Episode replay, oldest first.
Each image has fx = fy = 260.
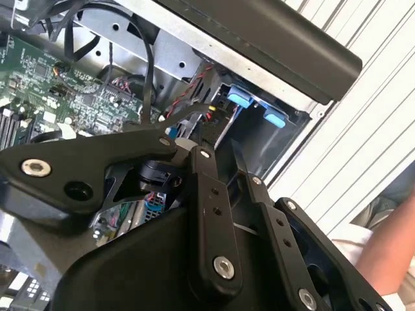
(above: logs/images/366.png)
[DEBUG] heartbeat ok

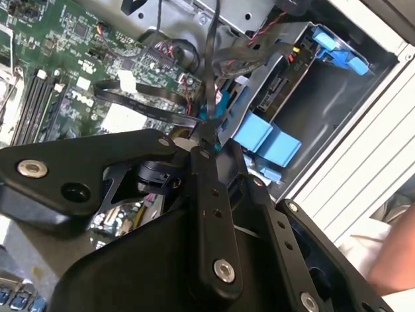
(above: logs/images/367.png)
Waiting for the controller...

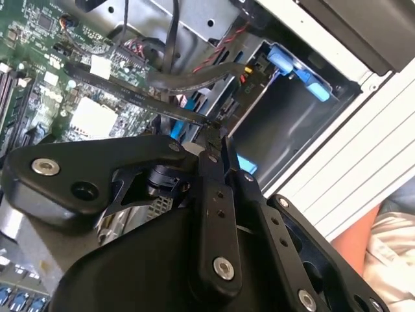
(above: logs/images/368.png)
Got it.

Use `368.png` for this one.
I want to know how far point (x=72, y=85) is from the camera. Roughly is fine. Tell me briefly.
The depth is 290 mm.

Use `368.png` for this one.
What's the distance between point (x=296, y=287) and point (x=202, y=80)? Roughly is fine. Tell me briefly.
Straight line: 106 mm.

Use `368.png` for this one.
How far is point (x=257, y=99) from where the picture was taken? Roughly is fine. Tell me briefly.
The camera is 175 mm from point (x=257, y=99).

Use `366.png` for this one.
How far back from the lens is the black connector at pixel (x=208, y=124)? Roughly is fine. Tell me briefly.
The camera is 185 mm from the black connector at pixel (x=208, y=124).

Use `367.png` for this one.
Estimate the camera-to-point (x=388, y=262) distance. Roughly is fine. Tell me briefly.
Roughly 585 mm from the viewpoint.

